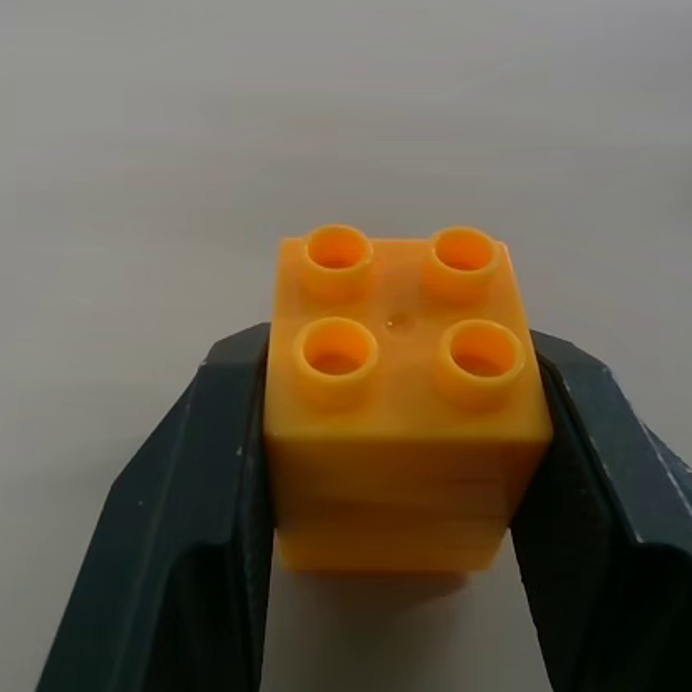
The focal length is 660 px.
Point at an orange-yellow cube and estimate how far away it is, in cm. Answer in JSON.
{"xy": [401, 399], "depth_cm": 7.2}
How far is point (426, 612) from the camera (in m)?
0.089
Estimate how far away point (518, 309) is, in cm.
8.2
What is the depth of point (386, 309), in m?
0.082
